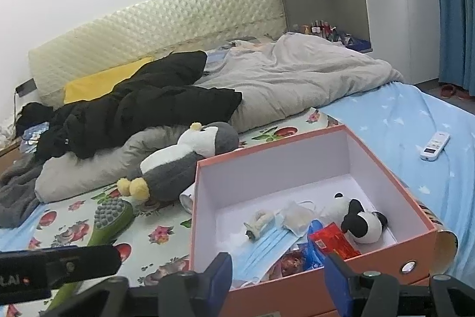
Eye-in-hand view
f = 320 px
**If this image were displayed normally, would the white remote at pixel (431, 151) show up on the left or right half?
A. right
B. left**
A

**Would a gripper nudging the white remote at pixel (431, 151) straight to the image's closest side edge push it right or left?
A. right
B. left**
A

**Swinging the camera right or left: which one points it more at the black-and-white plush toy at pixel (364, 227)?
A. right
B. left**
A

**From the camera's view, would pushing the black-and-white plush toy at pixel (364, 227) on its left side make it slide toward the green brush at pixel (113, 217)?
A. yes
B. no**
B

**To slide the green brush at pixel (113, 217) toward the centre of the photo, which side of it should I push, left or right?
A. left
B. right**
A

